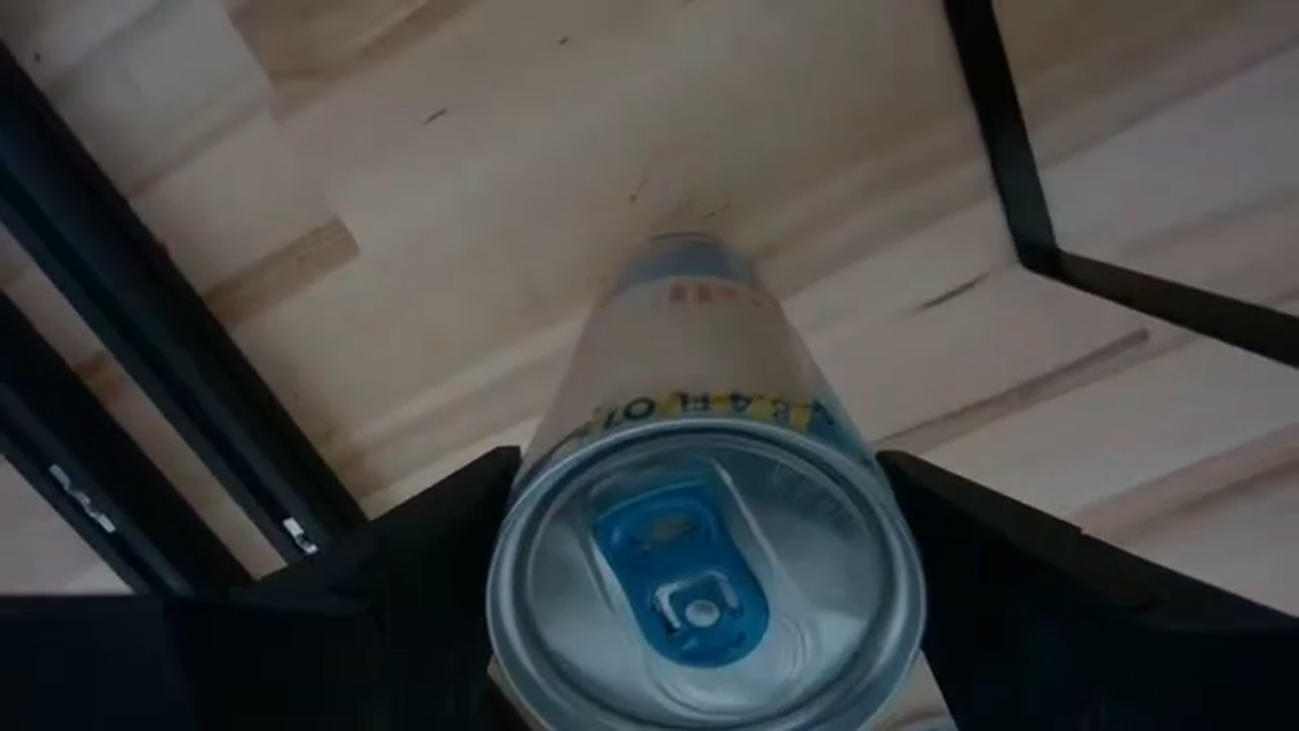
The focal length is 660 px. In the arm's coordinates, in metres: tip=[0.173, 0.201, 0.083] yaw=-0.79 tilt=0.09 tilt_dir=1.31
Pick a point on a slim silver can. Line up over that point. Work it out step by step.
Slim silver can: pixel (699, 579)
Spot straight below the gripper: (714, 487)
Error right in the picture ≈ -0.003 m
Error up in the picture ≈ 0.004 m
Picture right, in the arm's axes = (cos(yaw), sin(yaw)) = (cos(-0.79), sin(-0.79)) = (0.704, -0.710)
Picture up, in the arm's axes = (-sin(yaw), cos(yaw)) = (0.710, 0.704)
Move = error right × picture right + error up × picture up = -0.003 × (0.704, -0.710) + 0.004 × (0.710, 0.704) = (0.001, 0.005) m
New position = tip + move = (0.173, 0.201) + (0.001, 0.005) = (0.174, 0.206) m
Length of the move = √(0.001² + 0.005²) = 0.005 m
Lined up already (within 0.02 m)? 0.005 < 0.02, so yes
